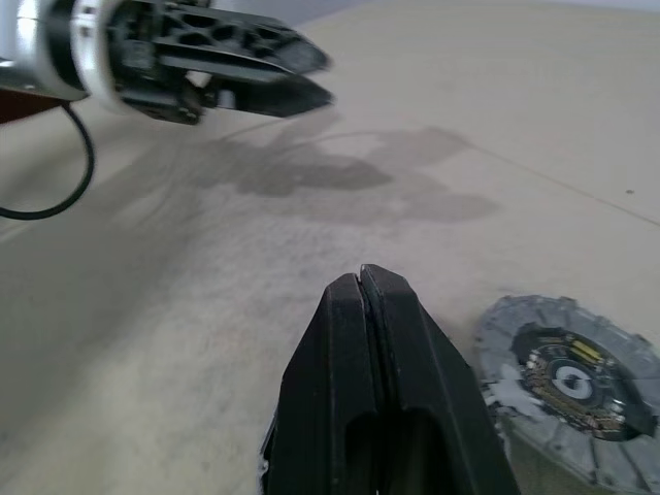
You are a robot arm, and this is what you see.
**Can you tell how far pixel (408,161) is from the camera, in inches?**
Roughly 13 inches.

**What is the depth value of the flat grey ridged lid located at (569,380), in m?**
Roughly 0.15 meters.

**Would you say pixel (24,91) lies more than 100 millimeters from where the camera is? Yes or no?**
Yes.

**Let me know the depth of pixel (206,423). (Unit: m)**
Roughly 0.19 meters.

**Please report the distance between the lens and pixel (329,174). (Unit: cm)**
Roughly 32 centimeters.

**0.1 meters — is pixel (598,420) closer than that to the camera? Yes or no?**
No.

